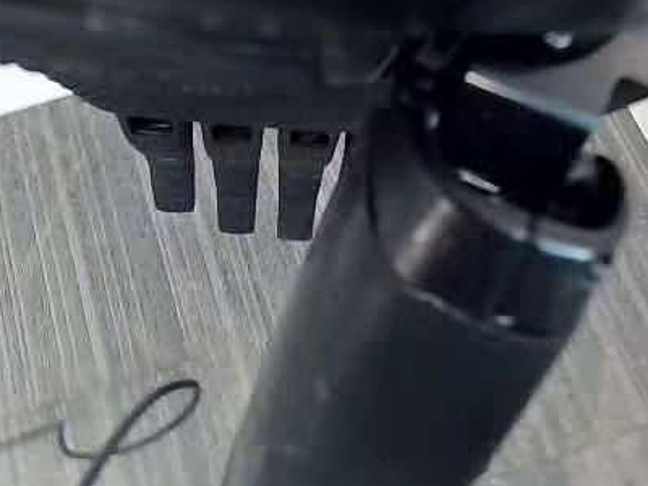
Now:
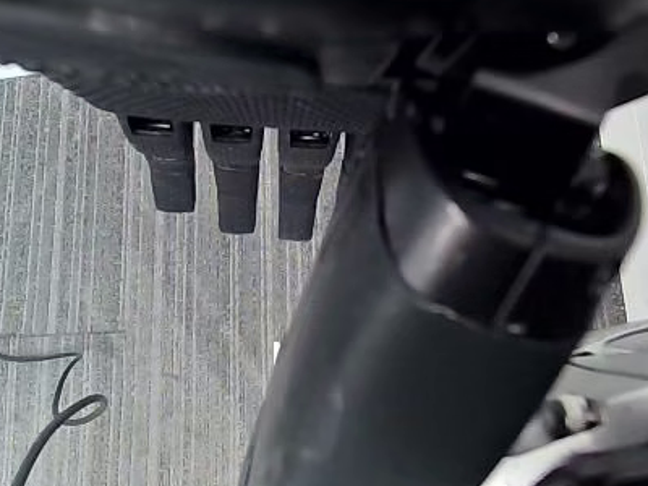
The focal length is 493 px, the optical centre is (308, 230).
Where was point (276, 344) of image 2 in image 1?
hidden
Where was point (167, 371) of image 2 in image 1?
hidden
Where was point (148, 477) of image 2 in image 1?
out of view
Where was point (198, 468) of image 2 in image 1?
hidden
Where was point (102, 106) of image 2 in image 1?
on the gripper
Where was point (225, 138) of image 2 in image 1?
on the gripper
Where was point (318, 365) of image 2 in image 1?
on the gripper
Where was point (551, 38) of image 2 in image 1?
on the gripper
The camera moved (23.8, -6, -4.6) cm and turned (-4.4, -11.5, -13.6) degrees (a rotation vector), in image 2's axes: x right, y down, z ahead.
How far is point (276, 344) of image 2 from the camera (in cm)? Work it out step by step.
Match in image 1: hidden, so can't triangulate
Depth by eye: about 71.5 cm
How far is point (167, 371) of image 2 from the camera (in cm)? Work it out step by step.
Match in image 1: hidden, so can't triangulate
Depth by eye: about 74.3 cm
